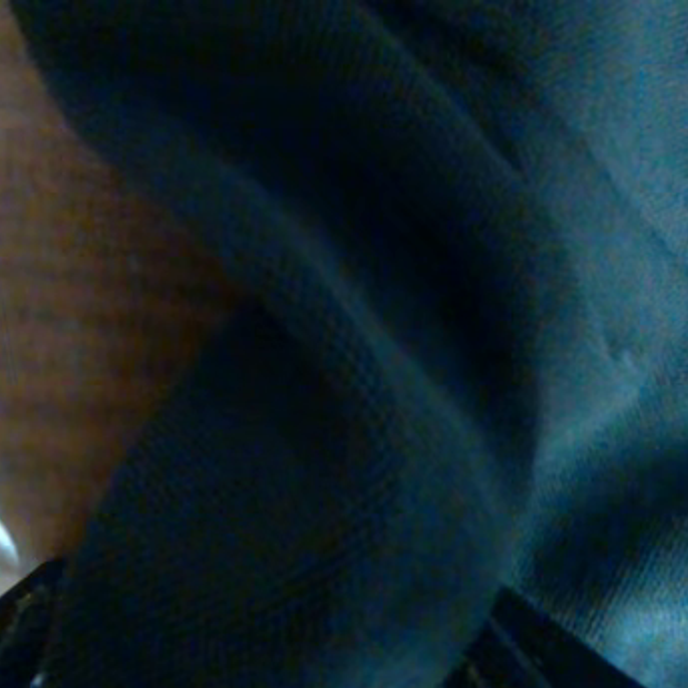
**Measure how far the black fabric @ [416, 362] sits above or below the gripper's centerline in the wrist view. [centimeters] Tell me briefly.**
Roughly 3.7 cm up.

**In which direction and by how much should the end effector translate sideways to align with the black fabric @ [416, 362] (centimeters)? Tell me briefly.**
2.0 cm to the right to line up with the black fabric @ [416, 362].

